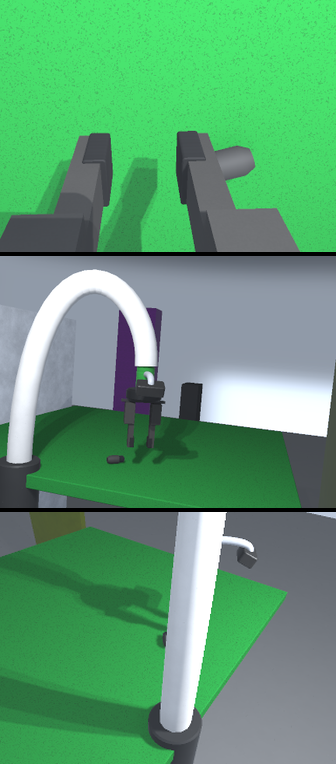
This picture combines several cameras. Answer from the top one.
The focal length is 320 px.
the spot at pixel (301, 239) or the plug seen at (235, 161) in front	The plug seen at (235, 161).
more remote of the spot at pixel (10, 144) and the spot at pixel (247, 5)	The spot at pixel (10, 144).
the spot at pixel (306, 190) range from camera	25.5 centimeters.
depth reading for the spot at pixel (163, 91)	20.6 centimeters.
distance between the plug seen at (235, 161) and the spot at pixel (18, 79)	14.7 centimeters.
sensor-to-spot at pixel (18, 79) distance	19.4 centimeters.
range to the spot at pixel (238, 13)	18.7 centimeters.
